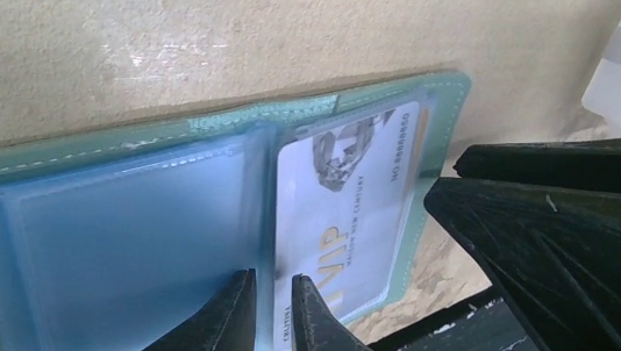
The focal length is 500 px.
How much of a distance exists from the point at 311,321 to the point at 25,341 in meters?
0.071

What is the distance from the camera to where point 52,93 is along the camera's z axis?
99 mm

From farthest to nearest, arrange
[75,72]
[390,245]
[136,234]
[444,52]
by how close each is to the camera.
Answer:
[390,245] → [444,52] → [136,234] → [75,72]

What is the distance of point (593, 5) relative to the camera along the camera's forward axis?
20.6cm

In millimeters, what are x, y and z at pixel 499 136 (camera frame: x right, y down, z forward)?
(80, -16, 214)

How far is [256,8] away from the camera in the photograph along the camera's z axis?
0.117m

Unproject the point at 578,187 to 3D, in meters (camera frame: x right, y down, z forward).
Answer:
(0.088, 0.004, 0.165)

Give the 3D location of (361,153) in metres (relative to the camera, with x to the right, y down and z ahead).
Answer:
(0.015, -0.006, 0.153)

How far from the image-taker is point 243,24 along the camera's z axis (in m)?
0.117

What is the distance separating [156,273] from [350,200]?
0.064 metres

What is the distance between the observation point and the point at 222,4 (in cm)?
11.2

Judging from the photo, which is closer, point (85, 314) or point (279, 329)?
point (85, 314)

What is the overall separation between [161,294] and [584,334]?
0.126 m

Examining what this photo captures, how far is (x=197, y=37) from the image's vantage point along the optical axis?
4.41 inches

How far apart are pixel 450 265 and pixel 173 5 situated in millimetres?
196

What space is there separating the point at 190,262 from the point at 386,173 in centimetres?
7.0

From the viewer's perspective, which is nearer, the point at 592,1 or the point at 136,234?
the point at 136,234

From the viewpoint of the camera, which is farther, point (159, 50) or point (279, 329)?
point (279, 329)

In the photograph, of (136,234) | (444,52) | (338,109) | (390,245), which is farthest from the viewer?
(390,245)

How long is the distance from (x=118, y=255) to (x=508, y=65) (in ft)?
0.504

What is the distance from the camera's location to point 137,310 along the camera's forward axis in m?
0.131

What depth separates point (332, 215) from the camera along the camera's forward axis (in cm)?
15.8

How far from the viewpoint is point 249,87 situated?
127 mm
